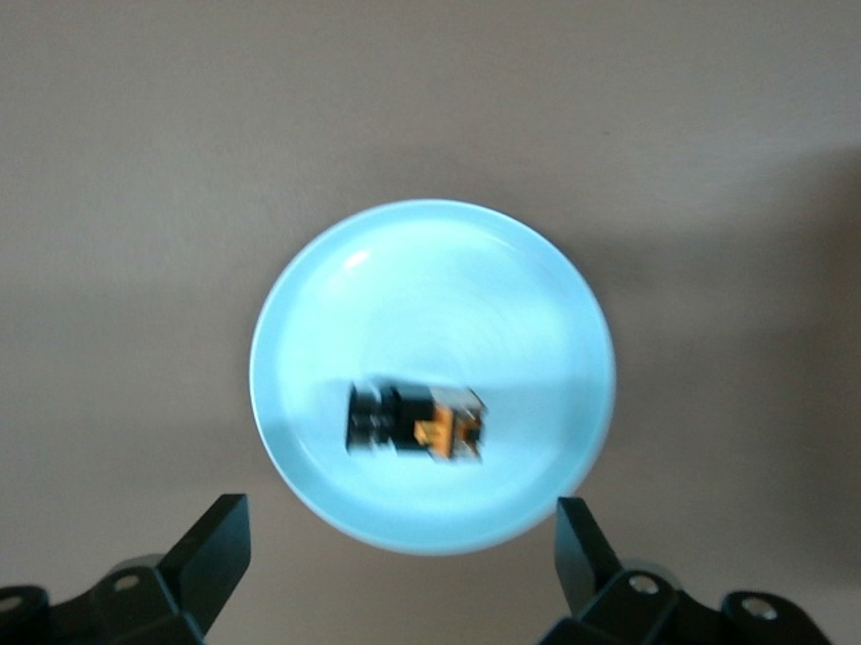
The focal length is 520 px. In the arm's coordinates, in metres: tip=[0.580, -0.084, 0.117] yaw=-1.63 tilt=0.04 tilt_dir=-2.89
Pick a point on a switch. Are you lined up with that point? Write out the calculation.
Switch: pixel (416, 418)
Going straight down, the gripper lands at: (410, 436)
Offset right in the image ~ 0.002 m
Offset up in the image ~ 0.009 m
Image right, in the arm's axes = (cos(yaw), sin(yaw)) = (cos(-1.63), sin(-1.63)) = (-0.059, -0.998)
Image up, in the arm's axes = (-sin(yaw), cos(yaw)) = (0.998, -0.059)
Move = offset right * image right + offset up * image up = 0.002 * (-0.059, -0.998) + 0.009 * (0.998, -0.059) = (0.009, -0.003) m
New position = tip + move = (0.580, -0.084) + (0.009, -0.003) = (0.589, -0.087) m
Length of the move = sqrt(0.009**2 + (-0.003)**2) = 0.009 m
Lined up (within 0.02 m)? 0.009 < 0.02, so yes
